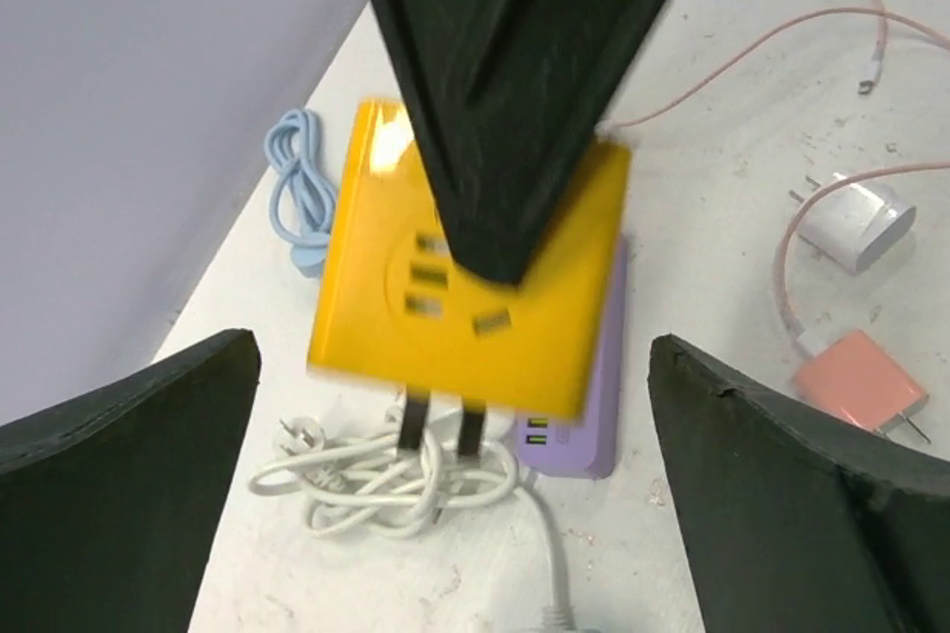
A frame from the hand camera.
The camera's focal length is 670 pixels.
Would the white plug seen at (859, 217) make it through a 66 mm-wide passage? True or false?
True.
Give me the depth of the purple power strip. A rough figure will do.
Approx. 367 mm.
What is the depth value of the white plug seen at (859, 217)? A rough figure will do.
Approx. 346 mm.
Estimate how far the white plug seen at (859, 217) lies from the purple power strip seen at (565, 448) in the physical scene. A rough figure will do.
Approx. 198 mm.
